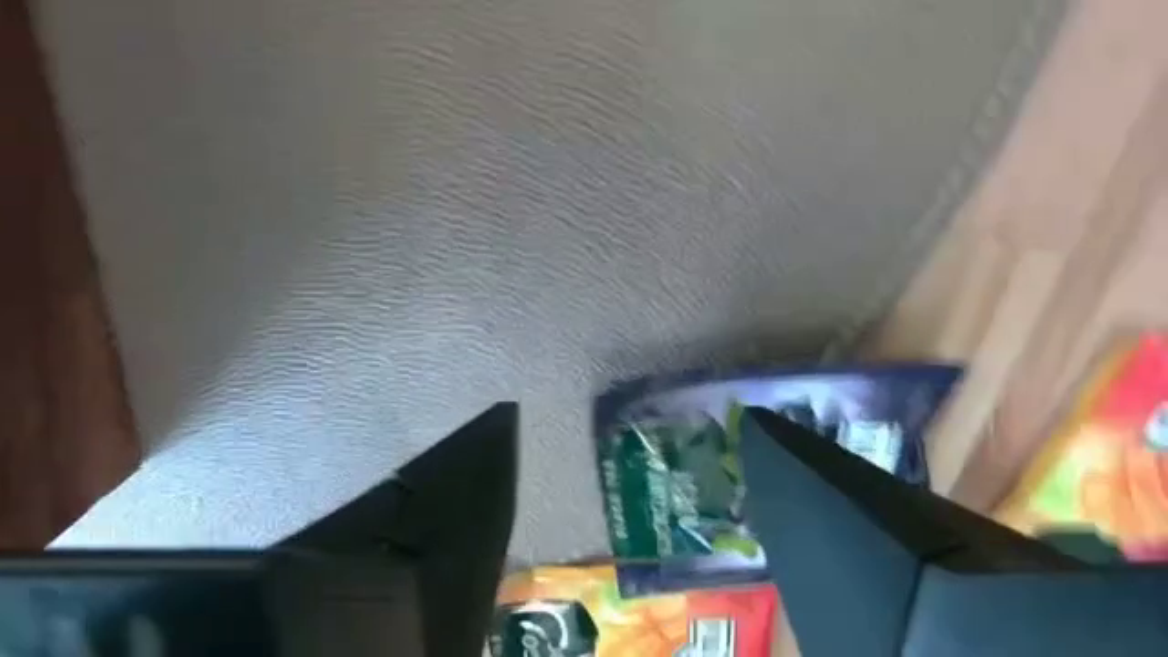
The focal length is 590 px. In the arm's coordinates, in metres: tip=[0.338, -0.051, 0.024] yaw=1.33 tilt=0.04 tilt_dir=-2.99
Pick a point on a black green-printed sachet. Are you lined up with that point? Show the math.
Black green-printed sachet: at (719, 479)
Where the gripper would land: (638, 406)
Offset right in the image ≈ 0.018 m
Offset up in the image ≈ -0.016 m
Image right, in the arm's axes = (cos(yaw), sin(yaw)) = (cos(1.33), sin(1.33)) = (0.238, 0.971)
Image up, in the arm's axes = (-sin(yaw), cos(yaw)) = (-0.971, 0.238)
Move = offset right × image right + offset up × image up = 0.018 × (0.238, 0.971) + (-0.016) × (-0.971, 0.238) = (0.020, 0.014) m
New position = tip + move = (0.338, -0.051) + (0.020, 0.014) = (0.358, -0.037) m
Length of the move = √(0.020² + 0.014²) = 0.024 m
Lined up (within 0.02 m)? 0.024 ≥ 0.02, so no
